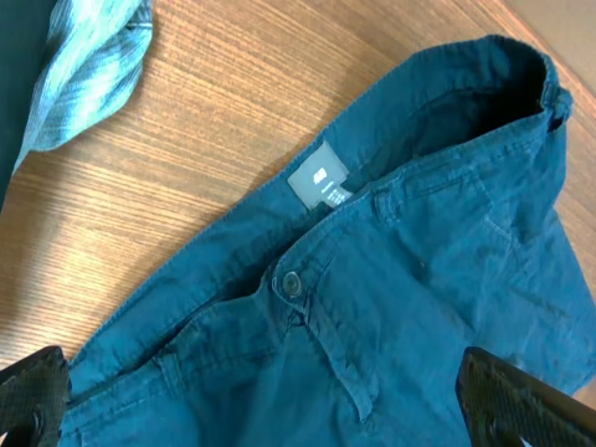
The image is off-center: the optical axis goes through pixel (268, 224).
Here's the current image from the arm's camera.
**Question:** Report x, y, z in inches for the metal button, relative to the camera, with axes x right, y down, z forward.
**Answer:** (0.6, 1.3, 9.4)

